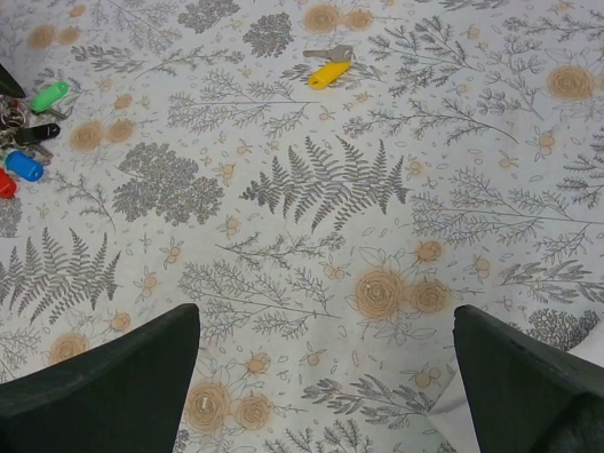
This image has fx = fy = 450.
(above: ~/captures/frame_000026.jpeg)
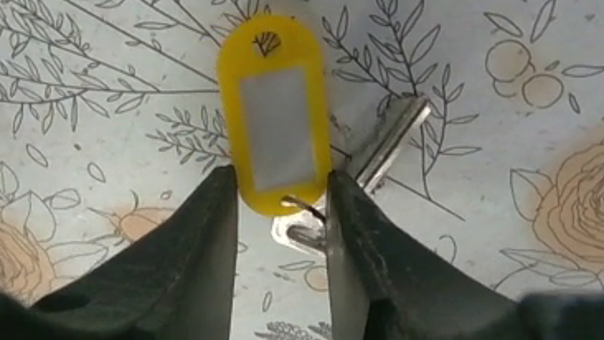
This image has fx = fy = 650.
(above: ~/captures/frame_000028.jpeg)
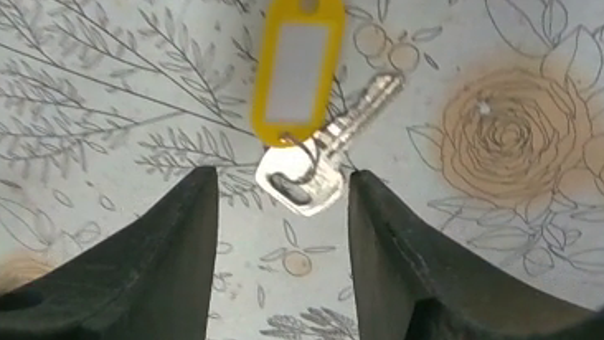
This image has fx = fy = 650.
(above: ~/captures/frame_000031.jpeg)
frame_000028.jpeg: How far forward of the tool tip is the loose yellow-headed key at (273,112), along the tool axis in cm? About 0.6 cm, forward only.
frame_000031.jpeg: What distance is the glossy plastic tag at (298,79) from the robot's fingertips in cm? Distance is 4.4 cm.
